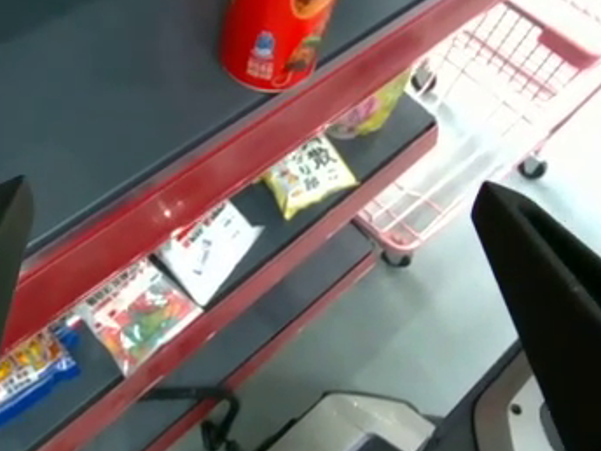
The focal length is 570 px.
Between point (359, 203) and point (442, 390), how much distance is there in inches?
25.64

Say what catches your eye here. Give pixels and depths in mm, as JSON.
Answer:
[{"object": "pink-red cart", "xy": [565, 58], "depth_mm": 825}]

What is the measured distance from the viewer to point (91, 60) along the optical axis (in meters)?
0.36

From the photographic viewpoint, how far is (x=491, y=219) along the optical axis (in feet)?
0.41

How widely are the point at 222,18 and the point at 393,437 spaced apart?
2.806ft

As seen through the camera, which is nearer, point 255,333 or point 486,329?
point 255,333

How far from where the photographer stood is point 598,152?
1752 millimetres

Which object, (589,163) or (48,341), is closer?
(48,341)

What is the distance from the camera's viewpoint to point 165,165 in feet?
1.08

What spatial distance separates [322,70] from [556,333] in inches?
12.34

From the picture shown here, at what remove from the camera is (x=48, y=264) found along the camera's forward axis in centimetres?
28.6

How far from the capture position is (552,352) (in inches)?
4.18

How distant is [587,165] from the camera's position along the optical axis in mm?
1715

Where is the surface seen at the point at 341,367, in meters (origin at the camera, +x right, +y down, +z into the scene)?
(0.085, 0.318, 1.301)

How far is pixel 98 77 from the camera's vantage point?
35.1 centimetres

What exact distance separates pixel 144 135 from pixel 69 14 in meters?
0.12

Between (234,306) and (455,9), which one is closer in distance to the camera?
(455,9)

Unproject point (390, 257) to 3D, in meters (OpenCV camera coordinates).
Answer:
(0.208, 0.079, 1.427)
